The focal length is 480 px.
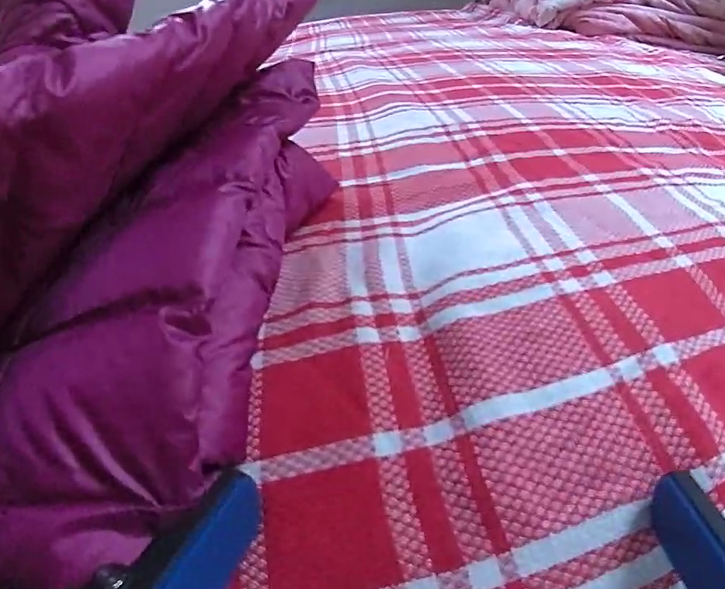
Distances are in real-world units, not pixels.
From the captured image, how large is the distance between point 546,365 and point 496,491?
0.04 metres

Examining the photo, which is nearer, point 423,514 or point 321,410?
point 423,514

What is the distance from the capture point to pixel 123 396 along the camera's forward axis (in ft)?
0.37

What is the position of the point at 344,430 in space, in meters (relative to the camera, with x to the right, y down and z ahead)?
(-0.006, 0.036, 0.125)

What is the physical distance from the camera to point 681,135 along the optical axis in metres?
0.29

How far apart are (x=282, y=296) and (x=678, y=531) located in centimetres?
14.7

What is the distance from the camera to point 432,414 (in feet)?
0.41

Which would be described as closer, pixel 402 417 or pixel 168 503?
pixel 168 503

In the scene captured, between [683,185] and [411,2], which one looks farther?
[411,2]

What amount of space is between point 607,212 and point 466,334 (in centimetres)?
10.6

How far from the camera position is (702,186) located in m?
0.21

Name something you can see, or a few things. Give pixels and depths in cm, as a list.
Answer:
- red-and-white plaid sheet (581,316): 14.3 cm

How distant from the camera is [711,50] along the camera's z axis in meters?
0.68

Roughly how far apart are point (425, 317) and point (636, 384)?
0.07 m

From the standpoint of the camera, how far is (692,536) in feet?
0.22

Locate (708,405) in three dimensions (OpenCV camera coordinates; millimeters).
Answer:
(97, 30, 106)

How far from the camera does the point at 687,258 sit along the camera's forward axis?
159 millimetres

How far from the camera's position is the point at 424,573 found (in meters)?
0.09
